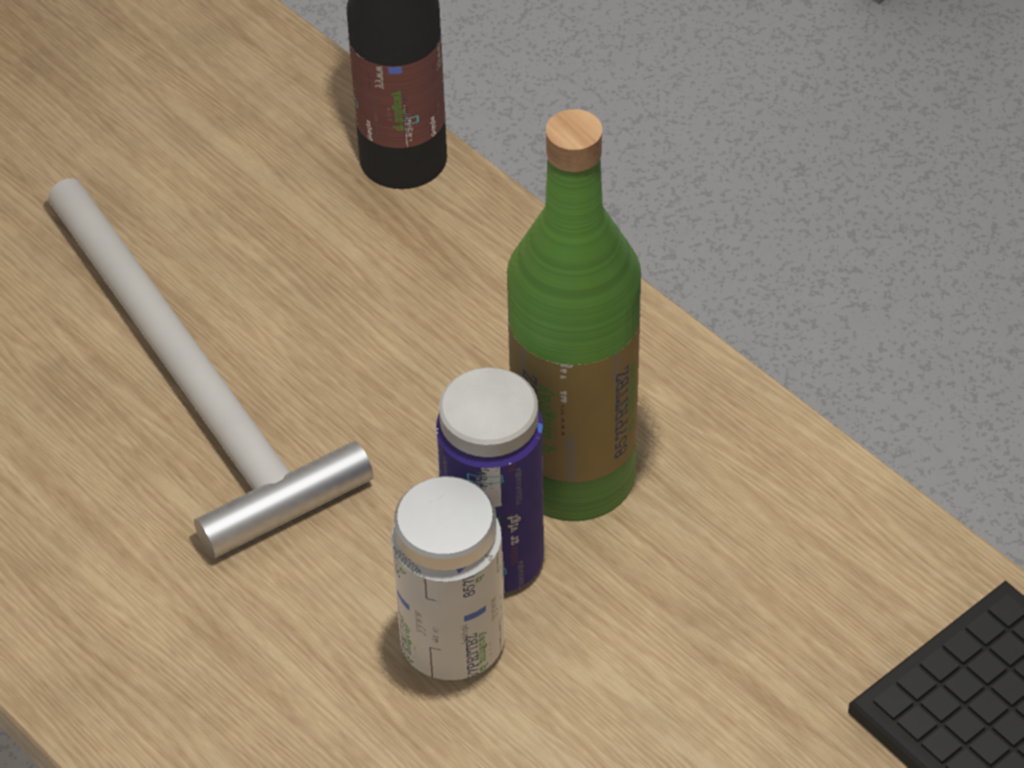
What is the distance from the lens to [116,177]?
1.846 meters

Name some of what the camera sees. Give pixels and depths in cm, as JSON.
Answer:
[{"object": "hammer", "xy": [209, 394], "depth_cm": 169.3}]

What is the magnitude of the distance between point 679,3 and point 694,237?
1.128 ft

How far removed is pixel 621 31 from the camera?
294.5cm

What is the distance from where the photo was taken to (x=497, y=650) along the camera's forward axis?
1.584m

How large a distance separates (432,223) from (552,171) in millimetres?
361

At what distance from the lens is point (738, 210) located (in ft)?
9.111

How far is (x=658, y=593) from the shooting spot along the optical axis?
1.623 m

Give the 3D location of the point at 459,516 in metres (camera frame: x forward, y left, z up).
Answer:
(1.505, 0.029, -0.073)

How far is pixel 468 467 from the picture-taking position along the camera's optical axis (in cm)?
152.5

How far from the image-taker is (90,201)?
5.909 feet

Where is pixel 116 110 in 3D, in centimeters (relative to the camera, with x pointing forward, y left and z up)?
(188.6, 27.4, 18.9)

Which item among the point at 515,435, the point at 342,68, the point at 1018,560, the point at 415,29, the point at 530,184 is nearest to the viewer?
the point at 515,435

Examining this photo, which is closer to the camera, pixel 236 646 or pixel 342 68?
pixel 236 646

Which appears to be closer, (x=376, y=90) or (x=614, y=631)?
(x=614, y=631)

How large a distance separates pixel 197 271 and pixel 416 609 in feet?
1.183

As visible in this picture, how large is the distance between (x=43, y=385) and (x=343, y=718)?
1.053ft

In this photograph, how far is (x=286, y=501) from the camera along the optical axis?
1.642 m
